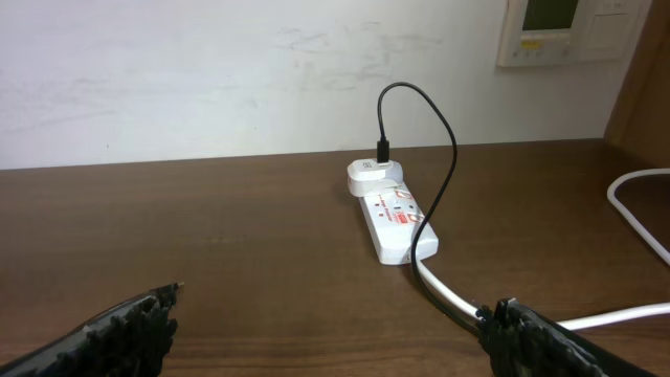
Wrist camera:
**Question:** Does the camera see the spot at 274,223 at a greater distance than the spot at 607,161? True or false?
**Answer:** False.

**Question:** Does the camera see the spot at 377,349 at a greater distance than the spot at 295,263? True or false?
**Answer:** False.

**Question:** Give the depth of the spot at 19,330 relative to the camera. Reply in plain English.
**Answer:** The spot at 19,330 sits about 30.3 centimetres away.

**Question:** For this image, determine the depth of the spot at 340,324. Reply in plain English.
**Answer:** Its depth is about 29.9 centimetres.

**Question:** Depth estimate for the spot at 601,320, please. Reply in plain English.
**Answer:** The camera is 28.4 centimetres from the spot at 601,320.

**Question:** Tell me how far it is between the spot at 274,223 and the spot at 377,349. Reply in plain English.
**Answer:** Looks like 21.1 centimetres.

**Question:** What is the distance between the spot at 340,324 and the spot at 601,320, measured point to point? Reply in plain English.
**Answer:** Around 22.0 centimetres.

